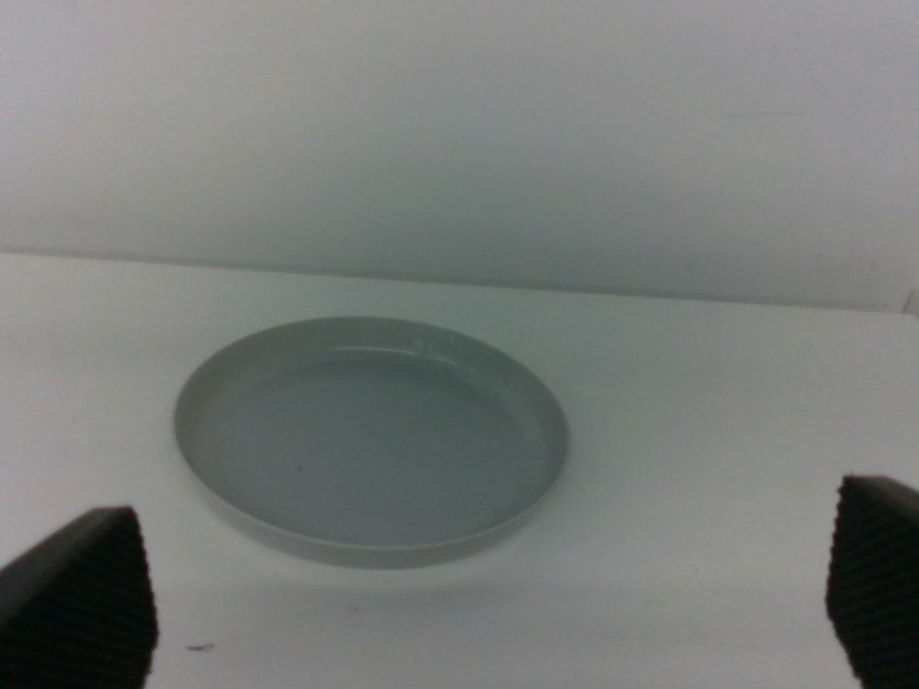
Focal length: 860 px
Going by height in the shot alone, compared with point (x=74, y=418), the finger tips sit lower.
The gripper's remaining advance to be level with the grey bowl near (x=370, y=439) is 0.287 m.
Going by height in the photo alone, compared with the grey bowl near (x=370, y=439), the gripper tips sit lower.
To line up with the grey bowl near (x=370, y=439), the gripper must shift left.
